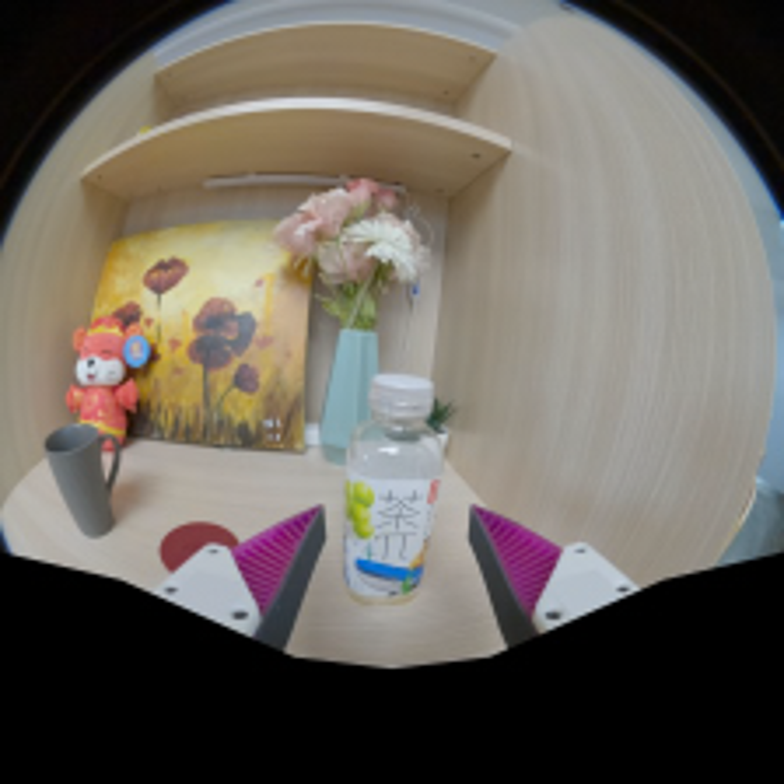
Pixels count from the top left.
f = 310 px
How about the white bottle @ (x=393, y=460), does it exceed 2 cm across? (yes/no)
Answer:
Yes.
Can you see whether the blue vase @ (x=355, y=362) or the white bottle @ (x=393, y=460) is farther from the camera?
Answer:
Farther: the blue vase
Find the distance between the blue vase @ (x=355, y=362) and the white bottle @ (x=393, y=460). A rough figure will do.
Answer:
I'd say 26 cm.
